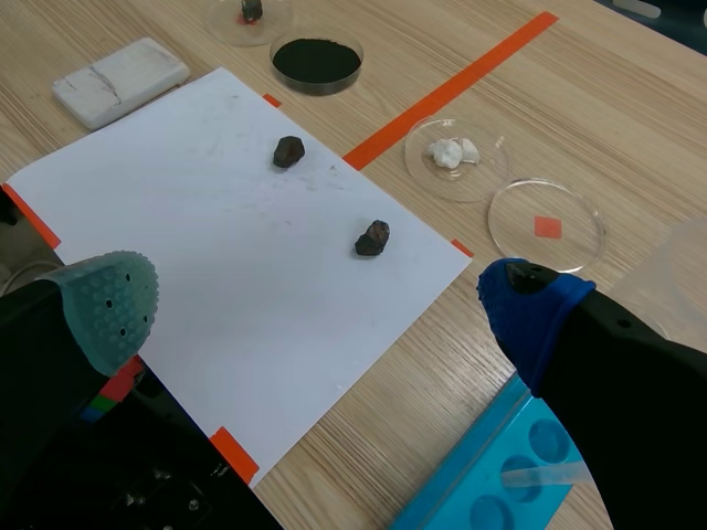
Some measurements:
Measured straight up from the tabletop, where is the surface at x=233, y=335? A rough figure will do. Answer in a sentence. It's 0.00 m up.
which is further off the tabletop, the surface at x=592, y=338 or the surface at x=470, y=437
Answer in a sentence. The surface at x=592, y=338 is higher.
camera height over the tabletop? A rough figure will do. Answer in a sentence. The camera is at 0.28 m.
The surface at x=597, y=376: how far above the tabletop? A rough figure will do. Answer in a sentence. Its height is 0.21 m.
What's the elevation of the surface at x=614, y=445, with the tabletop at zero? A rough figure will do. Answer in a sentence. It's 0.20 m up.
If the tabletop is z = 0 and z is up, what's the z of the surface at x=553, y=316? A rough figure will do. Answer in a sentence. Its height is 0.20 m.
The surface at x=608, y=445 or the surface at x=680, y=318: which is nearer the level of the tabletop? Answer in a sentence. The surface at x=680, y=318 is lower.
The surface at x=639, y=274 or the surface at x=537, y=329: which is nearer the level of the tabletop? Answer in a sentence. The surface at x=639, y=274 is lower.
